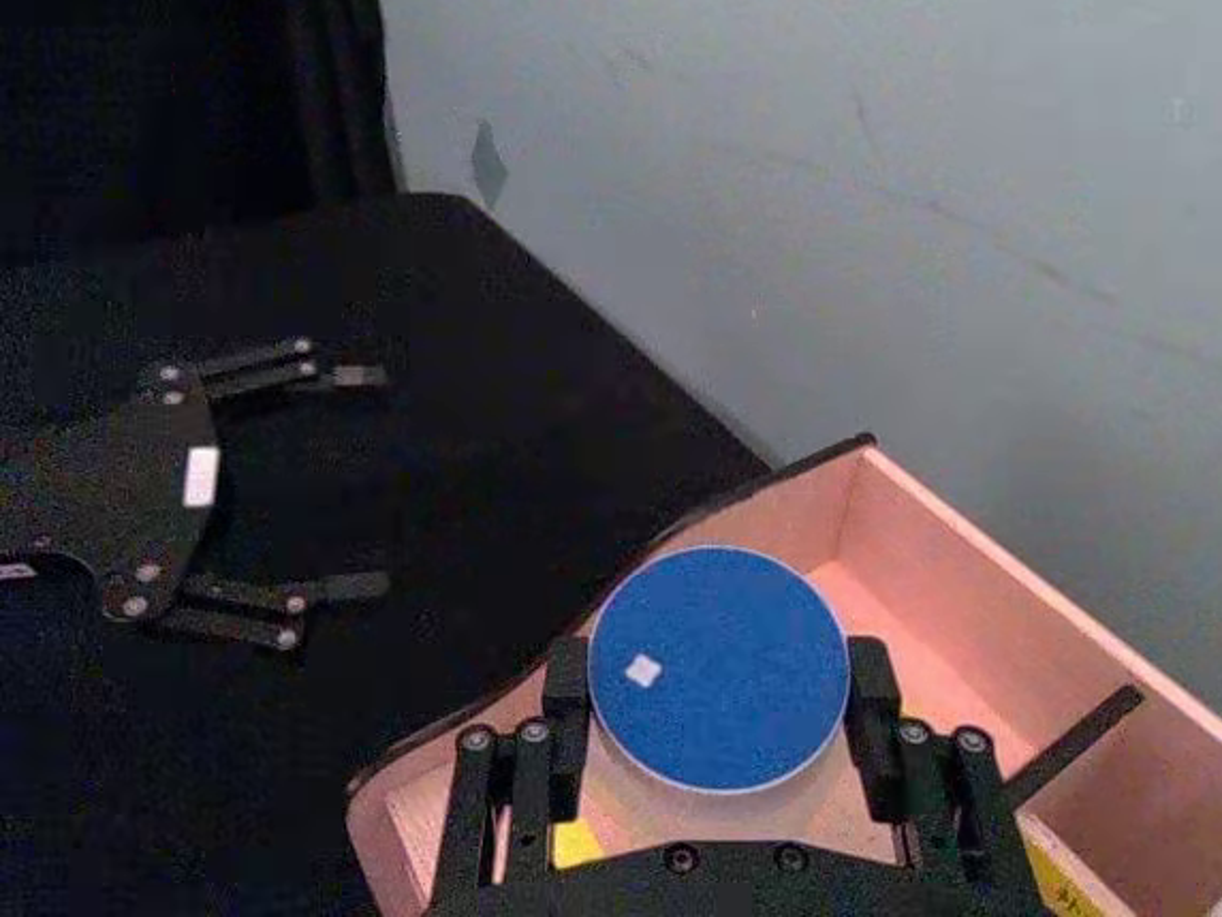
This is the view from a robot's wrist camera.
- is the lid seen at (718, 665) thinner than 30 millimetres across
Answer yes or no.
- no
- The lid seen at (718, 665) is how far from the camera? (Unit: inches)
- about 5.9 inches
